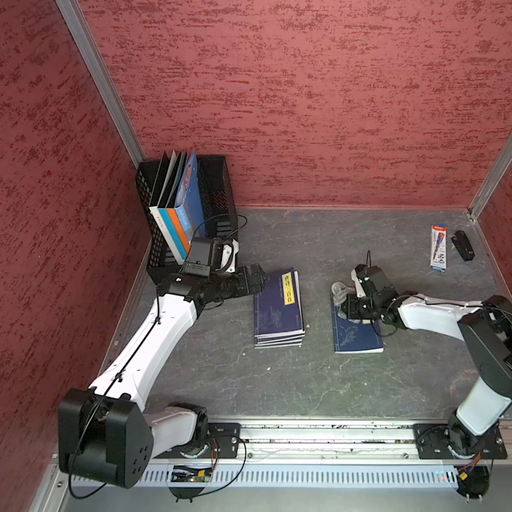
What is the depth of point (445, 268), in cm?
105.3
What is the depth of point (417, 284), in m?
1.04
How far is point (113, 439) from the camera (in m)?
0.39
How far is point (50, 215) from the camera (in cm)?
72.2
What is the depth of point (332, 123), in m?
0.99
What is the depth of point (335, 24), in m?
0.78
